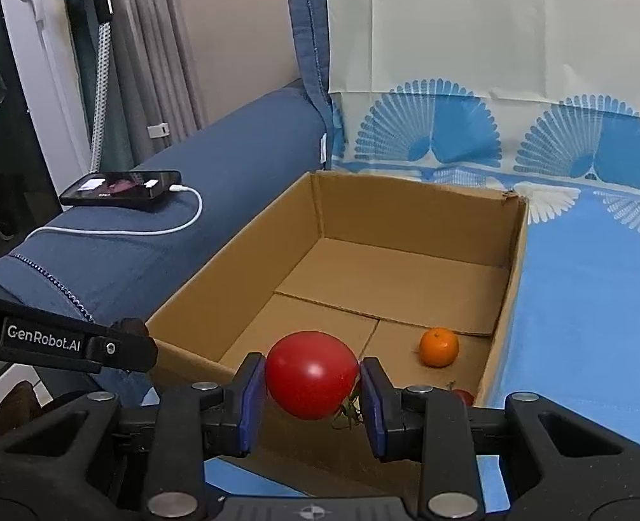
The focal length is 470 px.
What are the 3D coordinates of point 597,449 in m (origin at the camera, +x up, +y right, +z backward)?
(-0.034, 0.050, -0.070)

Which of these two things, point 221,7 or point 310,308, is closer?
point 310,308

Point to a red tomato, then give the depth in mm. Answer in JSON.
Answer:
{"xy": [312, 374], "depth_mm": 131}

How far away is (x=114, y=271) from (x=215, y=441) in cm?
42.4

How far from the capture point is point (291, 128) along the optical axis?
2.635 ft

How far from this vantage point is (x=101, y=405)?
8.7 cm

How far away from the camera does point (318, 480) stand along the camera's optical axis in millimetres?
360

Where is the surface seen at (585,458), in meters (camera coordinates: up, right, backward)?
(-0.032, 0.043, -0.063)

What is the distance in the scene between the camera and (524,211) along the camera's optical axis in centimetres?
48.6

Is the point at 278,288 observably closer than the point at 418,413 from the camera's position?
No

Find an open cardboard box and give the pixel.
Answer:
[509, 274]

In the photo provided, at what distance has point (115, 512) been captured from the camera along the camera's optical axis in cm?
5.3

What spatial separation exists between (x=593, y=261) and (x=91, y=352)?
627mm

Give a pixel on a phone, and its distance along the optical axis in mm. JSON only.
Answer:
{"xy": [121, 188], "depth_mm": 554}

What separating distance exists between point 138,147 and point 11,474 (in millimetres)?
1096

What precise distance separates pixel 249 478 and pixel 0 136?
4.959 ft

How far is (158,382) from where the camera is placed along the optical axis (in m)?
0.396

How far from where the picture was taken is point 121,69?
929 millimetres

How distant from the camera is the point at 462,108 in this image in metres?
0.780

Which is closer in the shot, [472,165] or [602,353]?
[602,353]
